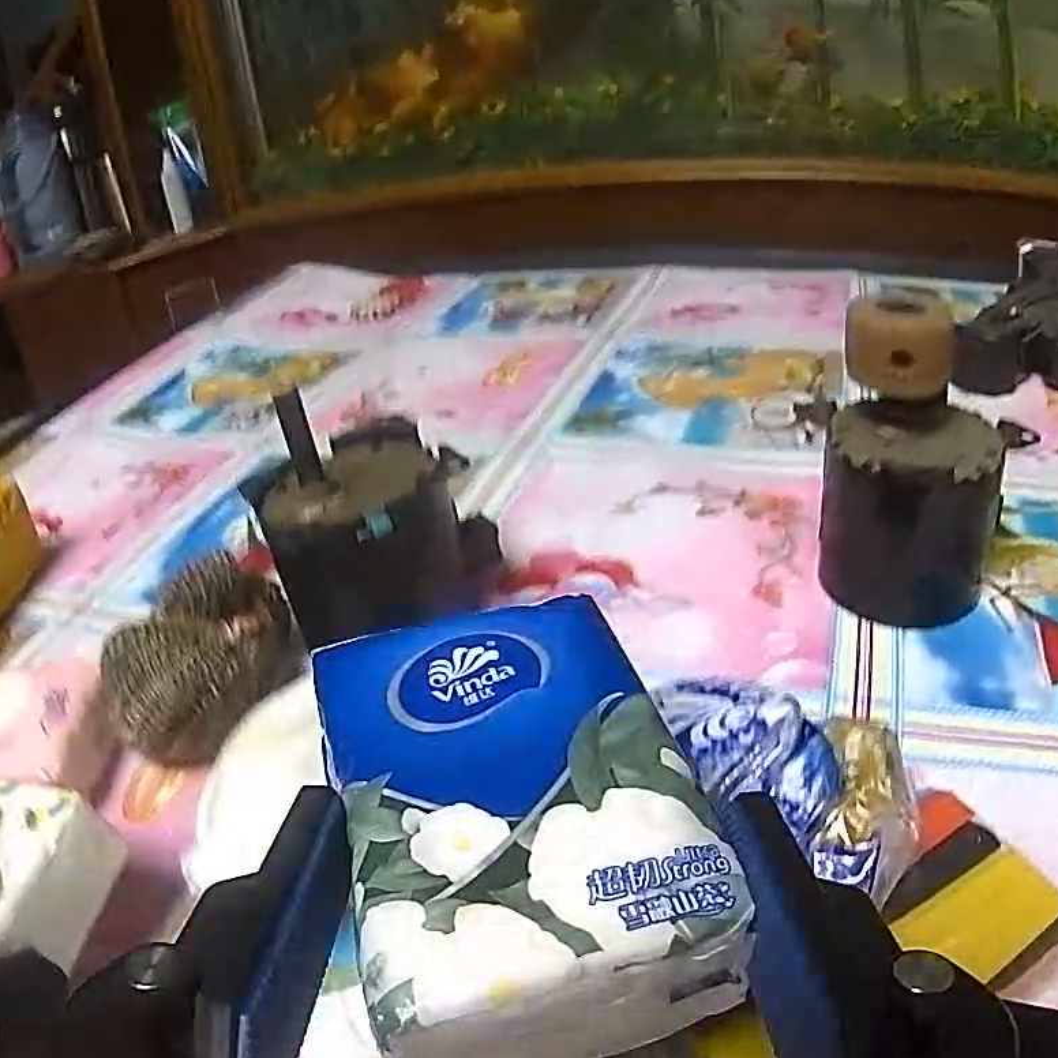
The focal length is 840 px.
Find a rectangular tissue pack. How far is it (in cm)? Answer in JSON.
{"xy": [554, 908], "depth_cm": 9.8}
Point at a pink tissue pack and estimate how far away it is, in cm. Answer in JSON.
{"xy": [38, 724], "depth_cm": 22.6}
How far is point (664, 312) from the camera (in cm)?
51.5
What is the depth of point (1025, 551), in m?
0.27
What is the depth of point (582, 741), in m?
0.12
